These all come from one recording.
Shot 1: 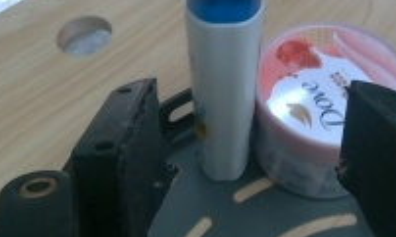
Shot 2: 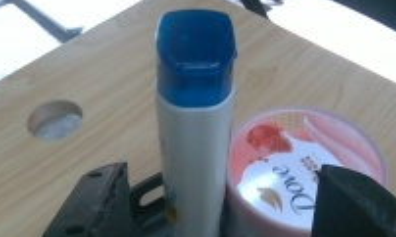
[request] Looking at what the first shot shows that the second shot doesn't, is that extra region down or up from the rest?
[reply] down
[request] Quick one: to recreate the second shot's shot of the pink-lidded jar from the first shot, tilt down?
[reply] no
